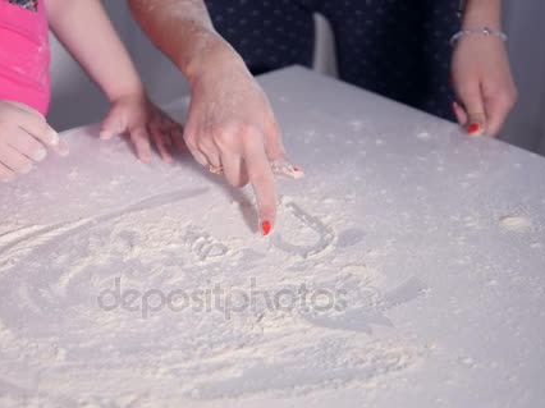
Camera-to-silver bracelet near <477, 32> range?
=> Roughly 4.4 feet.
